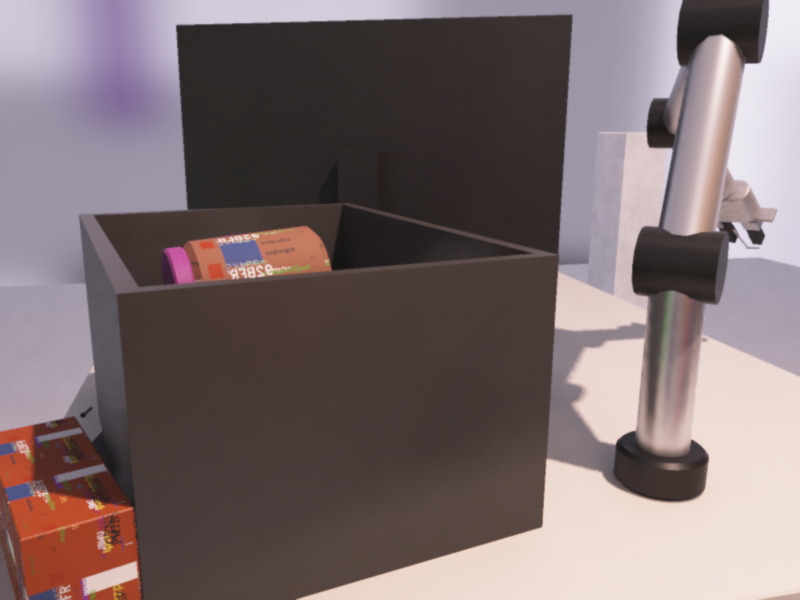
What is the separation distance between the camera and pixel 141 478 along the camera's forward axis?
41.1 cm

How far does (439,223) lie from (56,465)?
2.014 ft

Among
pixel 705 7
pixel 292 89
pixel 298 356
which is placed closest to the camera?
pixel 298 356

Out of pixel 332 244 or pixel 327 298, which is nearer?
pixel 327 298

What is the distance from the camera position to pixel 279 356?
43.3 centimetres

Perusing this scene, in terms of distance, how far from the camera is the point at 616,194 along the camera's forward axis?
209.1cm

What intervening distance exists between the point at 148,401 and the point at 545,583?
0.973ft

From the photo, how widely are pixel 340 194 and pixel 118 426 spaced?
544mm

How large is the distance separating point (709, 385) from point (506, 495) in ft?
1.512

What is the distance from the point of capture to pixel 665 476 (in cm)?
59.8

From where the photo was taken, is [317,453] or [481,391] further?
[481,391]

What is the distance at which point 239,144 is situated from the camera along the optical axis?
100.6 centimetres

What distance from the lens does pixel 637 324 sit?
1.160 m

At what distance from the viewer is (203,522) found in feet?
1.425

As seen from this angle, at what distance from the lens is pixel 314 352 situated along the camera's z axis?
443mm

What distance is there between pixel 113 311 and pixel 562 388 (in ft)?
1.942

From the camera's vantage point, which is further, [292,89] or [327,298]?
[292,89]

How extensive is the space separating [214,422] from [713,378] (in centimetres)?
70.7

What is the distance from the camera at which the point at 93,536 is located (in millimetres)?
404

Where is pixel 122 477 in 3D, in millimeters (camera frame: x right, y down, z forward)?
(-195, 125, 499)

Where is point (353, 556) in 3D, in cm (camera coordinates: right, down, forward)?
(-3.2, 17.7, 48.9)

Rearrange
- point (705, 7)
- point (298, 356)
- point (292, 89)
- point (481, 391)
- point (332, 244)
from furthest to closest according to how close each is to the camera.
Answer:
point (292, 89) → point (332, 244) → point (705, 7) → point (481, 391) → point (298, 356)

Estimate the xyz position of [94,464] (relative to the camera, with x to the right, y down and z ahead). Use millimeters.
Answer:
(-201, 108, 467)
